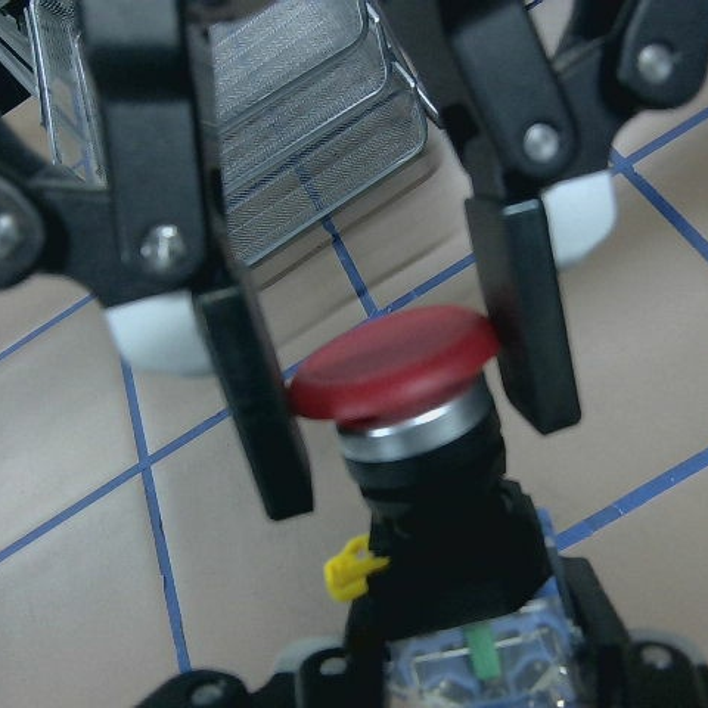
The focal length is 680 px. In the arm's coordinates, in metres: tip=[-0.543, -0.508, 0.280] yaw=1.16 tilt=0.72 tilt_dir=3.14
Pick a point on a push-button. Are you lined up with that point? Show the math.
Push-button: at (393, 362)
Spot straight below the gripper: (473, 601)
Error right in the picture ≈ 0.009 m (as if seen from straight overhead; perspective puts the point's pixel left of the landing spot)
Error up in the picture ≈ 0.026 m
Picture right, in the arm's axes = (cos(yaw), sin(yaw)) = (cos(1.16), sin(1.16)) = (0.399, 0.917)
Picture up, in the arm's axes = (-sin(yaw), cos(yaw)) = (-0.917, 0.399)
Move = error right × picture right + error up × picture up = 0.009 × (0.399, 0.917) + 0.026 × (-0.917, 0.399) = (-0.020, 0.019) m
Goal = tip + move = (-0.543, -0.508) + (-0.020, 0.019) = (-0.563, -0.489) m
Length of the move = √((-0.020)² + 0.019²) = 0.028 m
Lined up (within 0.02 m)? 0.028 ≥ 0.02, so no
